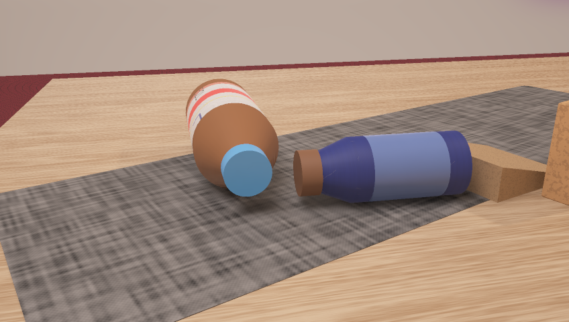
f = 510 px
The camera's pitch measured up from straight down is 70°.
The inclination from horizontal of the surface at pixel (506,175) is 90°.
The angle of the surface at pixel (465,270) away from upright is 90°.
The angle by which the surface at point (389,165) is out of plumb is 25°.
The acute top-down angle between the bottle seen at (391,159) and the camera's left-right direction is 10°.
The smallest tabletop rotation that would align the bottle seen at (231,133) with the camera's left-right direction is 77°.
